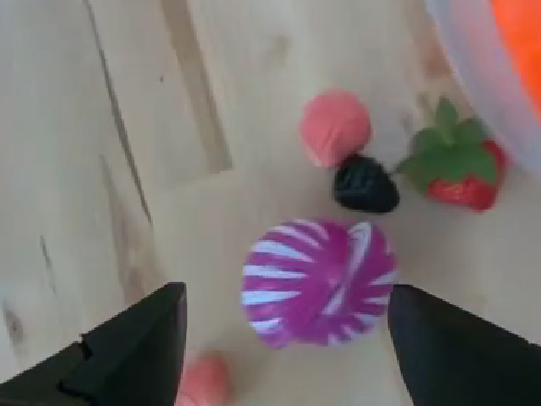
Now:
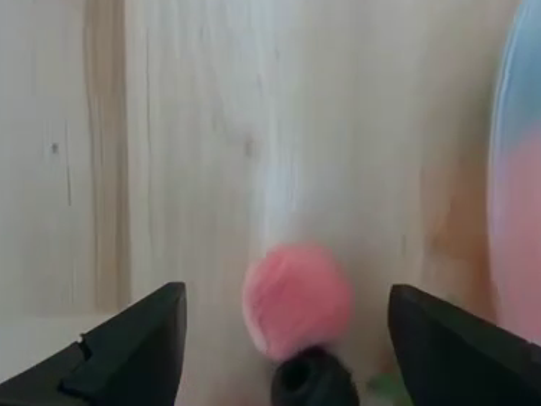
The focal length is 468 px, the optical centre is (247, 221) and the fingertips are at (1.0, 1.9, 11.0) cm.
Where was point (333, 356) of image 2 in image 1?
[366, 156]
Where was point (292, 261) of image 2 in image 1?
[325, 105]
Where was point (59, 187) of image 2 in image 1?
[170, 102]
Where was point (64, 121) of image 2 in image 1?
[162, 61]
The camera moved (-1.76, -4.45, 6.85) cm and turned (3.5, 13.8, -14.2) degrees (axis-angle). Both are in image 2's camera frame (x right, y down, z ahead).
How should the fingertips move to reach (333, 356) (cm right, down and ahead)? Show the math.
In image 1: (366, 156)
Lens distortion: small
With the camera's turn undone = (366, 156) rotated by (-3.5, -13.8, 14.2) degrees = (260, 203)
Parallax in y = 203 - 356 = -153 px
Pixels from centre = 203 - 221 = -18 px
Depth = (focal length * move down - pixels from centre * move ahead) / parallax = (468 * (-4.45) - (-18) * 6.85) / (-153) = (-2082.6 - (-123.3)) / (-153) = -1959.3 / (-153) = 12.8 cm
Right of the camera = (x - centre x) * depth / focal length = (333 - 247) * 12.8 / 468 = 2.4 cm
Down from the camera = (y - centre y) * depth / focal length = (356 - 221) * 12.8 / 468 = 3.7 cm
Offset = (right, down, depth) - fingertips = (2.4, 3.7, 12.8) - (1.0, 1.9, 11.0) = (1.4, 1.8, 1.8) cm
Between the fingers? no
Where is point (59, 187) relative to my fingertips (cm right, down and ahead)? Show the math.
In image 1: (170, 102)
Lens distortion: small
With the camera's turn undone = (170, 102) rotated by (-3.5, -13.8, 14.2) degrees = (81, 95)
Parallax in y = 95 - 187 = -92 px
Pixels from centre = 95 - 221 = -126 px
Depth = (focal length * move down - pixels from centre * move ahead) / parallax = (468 * (-4.45) - (-126) * 6.85) / (-92) = (-2082.6 - (-863.1)) / (-92) = -1219.5 / (-92) = 13.3 cm
Right of the camera = (x - centre x) * depth / focal length = (59 - 247) * 13.3 / 468 = -5.3 cm
Down from the camera = (y - centre y) * depth / focal length = (187 - 221) * 13.3 / 468 = -1.0 cm
Offset = (right, down, depth) - fingertips = (-5.3, -1.0, 13.3) - (1.0, 1.9, 11.0) = (-6.3, -2.9, 2.3) cm
Between the fingers? no
